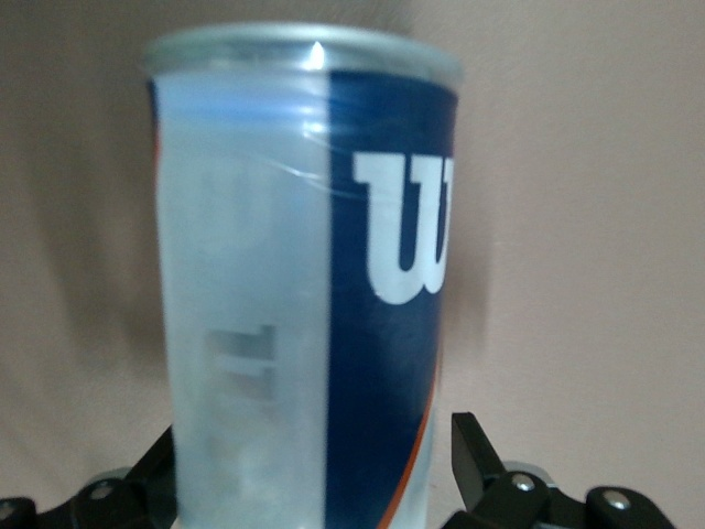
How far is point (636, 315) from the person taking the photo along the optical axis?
0.169 m

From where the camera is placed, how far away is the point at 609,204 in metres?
0.158

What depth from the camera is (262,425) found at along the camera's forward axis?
10.6 cm

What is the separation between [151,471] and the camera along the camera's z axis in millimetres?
115

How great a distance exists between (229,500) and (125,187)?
0.352 ft

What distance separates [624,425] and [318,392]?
0.145 metres

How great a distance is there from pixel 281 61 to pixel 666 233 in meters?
0.157

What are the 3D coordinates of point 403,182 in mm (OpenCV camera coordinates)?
(12, -20, 103)

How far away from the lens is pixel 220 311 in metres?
0.102

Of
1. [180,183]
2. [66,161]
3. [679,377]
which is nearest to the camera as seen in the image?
[180,183]

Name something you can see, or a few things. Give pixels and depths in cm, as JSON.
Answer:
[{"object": "can", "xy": [297, 276], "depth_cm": 9.9}]

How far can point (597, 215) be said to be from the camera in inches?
6.25

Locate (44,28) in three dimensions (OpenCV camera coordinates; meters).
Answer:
(-0.099, -0.076, 0.135)

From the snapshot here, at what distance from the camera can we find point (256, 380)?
0.340ft

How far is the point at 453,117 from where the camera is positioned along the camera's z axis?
12.8 cm

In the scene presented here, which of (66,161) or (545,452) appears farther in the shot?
(545,452)

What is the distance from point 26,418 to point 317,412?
0.442ft

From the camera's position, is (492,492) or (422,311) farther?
(422,311)
